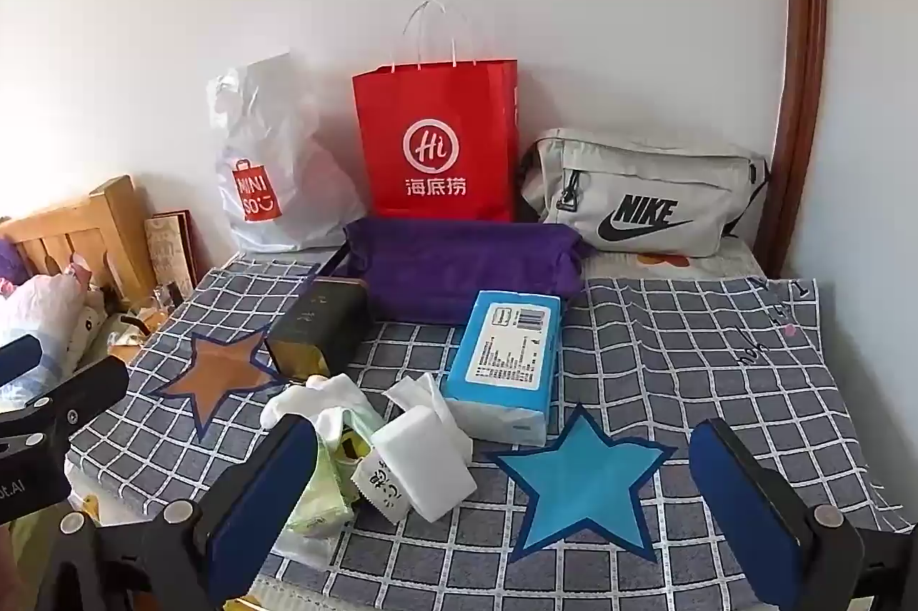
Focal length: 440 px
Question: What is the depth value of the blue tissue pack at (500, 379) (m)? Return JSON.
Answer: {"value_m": 0.375}

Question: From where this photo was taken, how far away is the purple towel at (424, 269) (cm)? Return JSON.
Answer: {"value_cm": 61.9}

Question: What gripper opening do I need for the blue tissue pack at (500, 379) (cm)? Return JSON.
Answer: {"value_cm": 9.1}

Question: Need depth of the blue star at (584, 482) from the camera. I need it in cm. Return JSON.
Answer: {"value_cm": 34.2}

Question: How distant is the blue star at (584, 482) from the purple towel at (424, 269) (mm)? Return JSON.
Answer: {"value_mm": 382}

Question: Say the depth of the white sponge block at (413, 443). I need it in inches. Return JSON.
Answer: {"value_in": 11.8}

